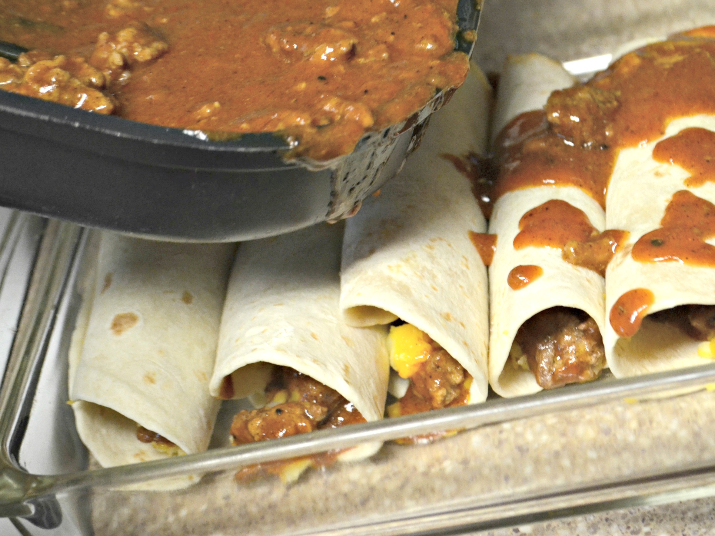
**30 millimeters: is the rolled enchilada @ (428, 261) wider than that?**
yes

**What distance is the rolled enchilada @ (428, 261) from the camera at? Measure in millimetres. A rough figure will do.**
~474 millimeters

